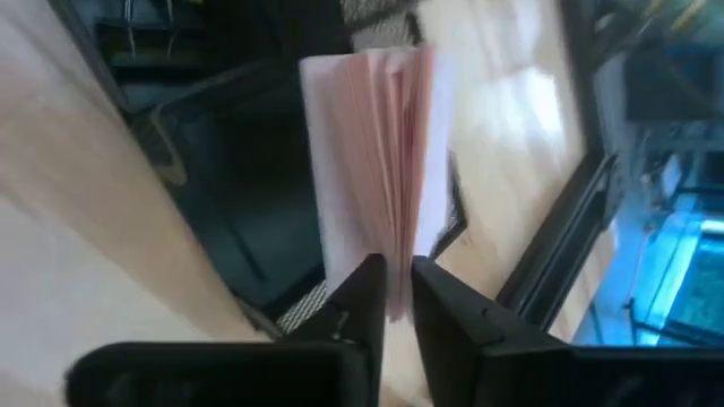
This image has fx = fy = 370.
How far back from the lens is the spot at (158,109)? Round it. 13 centimetres, roughly.
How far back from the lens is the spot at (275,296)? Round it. 17 centimetres, roughly.
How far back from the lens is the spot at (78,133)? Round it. 12 centimetres, roughly.
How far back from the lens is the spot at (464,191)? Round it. 26 centimetres, roughly.
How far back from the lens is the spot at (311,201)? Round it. 18 centimetres, roughly.
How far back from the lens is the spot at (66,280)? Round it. 13 centimetres, roughly.
